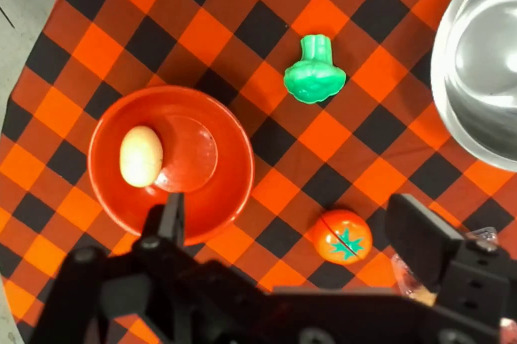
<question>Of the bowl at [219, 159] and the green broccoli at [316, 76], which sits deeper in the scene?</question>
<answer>The bowl.</answer>
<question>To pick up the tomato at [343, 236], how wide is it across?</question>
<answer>About 0.057 m.</answer>
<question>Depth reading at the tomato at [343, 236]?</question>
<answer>About 0.368 m.</answer>
